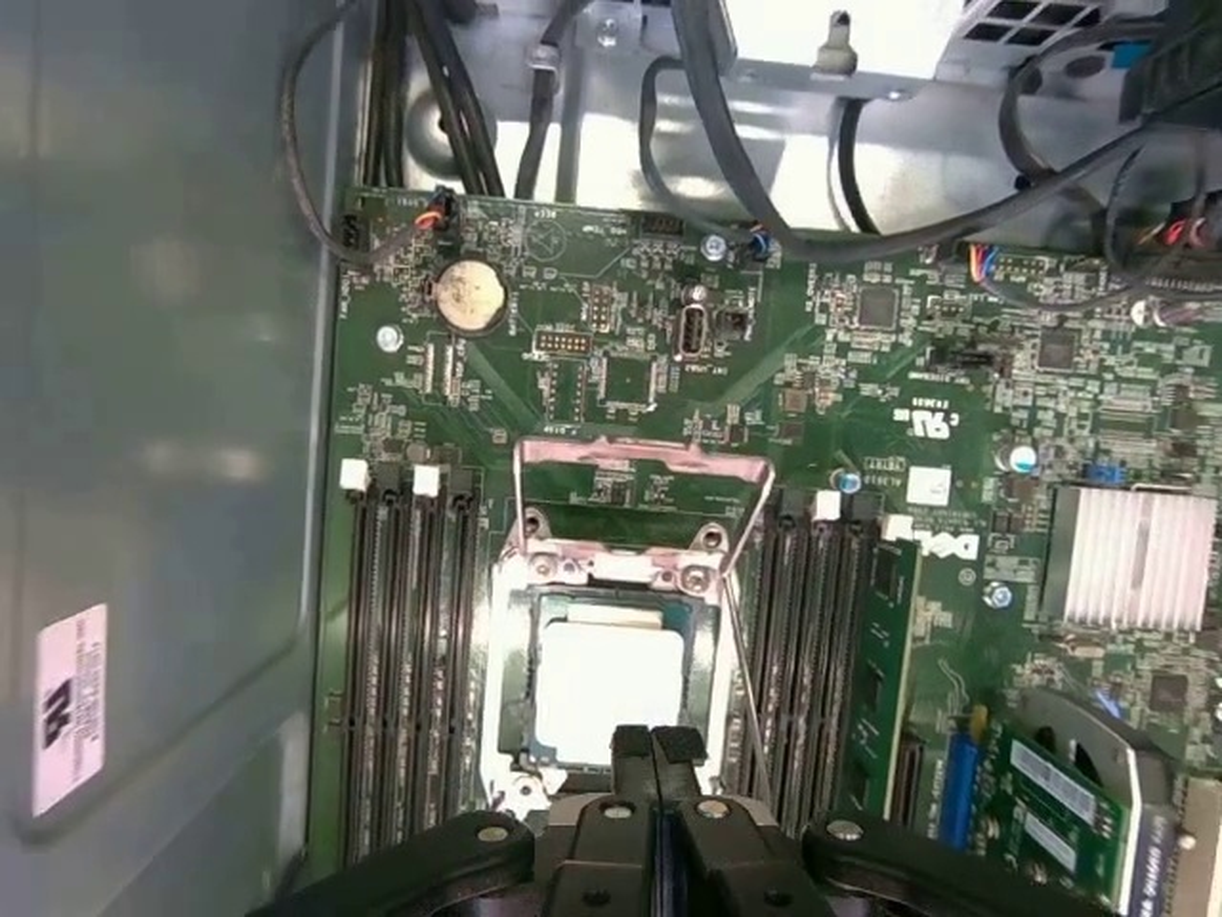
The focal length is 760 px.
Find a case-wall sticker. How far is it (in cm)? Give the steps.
Location: (67, 713)
Edges: (67, 794), (73, 615)
Size in the image = sqrt((73 - 67)^2 + (794 - 615)^2) = 179 px
True size: about 3.1 cm
Depth = focal length * true size / size in the image = 760 * 3.1 / 179 = 13.2 cm
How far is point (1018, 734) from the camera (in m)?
0.21
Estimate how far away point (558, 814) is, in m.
0.12
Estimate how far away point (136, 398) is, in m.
0.14
